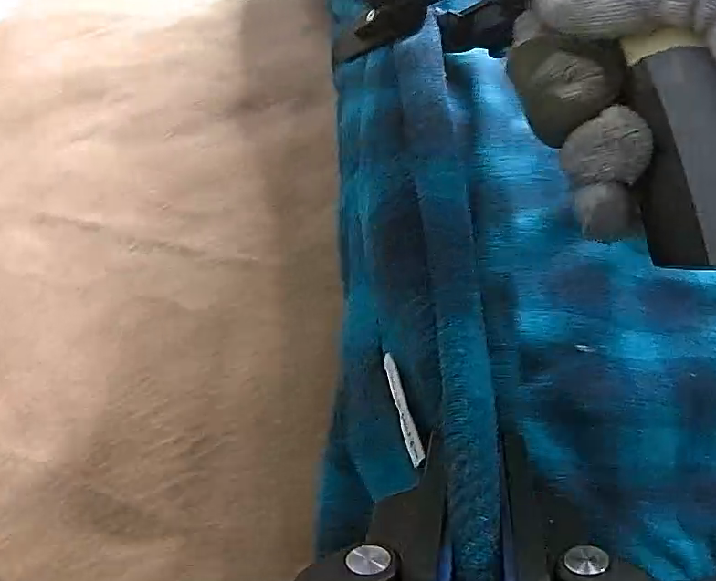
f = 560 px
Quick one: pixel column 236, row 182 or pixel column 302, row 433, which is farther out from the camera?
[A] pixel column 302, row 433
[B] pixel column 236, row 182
B

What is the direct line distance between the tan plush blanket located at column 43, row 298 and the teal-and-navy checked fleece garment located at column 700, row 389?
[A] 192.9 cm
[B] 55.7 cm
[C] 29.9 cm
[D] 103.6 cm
C

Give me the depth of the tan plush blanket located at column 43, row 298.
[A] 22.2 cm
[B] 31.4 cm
A

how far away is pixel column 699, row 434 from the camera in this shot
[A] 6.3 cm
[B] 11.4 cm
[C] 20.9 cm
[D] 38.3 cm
C

